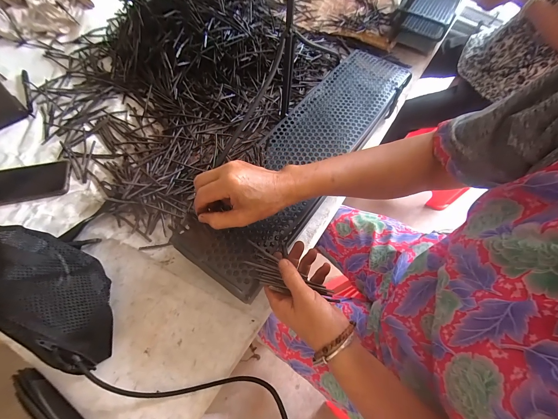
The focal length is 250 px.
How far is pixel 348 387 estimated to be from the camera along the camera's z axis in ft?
0.809

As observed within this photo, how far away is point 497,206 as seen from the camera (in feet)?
0.889

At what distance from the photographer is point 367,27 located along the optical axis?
2.641ft

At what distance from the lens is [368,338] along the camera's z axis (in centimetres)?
39.9

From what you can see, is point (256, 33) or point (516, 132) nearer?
point (516, 132)

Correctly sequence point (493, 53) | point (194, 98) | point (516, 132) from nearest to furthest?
point (516, 132)
point (194, 98)
point (493, 53)

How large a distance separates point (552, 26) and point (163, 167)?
1061 mm

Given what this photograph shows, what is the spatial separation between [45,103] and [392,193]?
0.754m

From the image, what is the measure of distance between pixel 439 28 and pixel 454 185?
2.197 ft

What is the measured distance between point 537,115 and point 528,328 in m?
0.181

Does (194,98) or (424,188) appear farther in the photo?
(194,98)

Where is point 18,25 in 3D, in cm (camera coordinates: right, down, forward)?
(-66.7, -47.2, 62.9)

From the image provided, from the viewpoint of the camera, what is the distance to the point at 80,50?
2.066ft

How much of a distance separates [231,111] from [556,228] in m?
0.549

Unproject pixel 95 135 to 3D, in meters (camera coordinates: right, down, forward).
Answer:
(-0.393, -0.157, 0.524)

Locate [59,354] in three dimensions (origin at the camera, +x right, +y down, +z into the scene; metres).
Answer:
(-0.260, 0.172, 0.290)

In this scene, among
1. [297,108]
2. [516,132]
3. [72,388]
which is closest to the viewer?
[516,132]

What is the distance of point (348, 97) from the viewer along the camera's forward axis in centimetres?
51.4

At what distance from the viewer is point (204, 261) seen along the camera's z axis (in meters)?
0.343

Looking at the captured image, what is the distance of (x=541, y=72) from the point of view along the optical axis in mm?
696

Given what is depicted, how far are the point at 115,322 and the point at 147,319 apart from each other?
0.154ft

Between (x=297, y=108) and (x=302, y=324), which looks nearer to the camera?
(x=302, y=324)

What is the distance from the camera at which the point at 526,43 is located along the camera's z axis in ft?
2.335
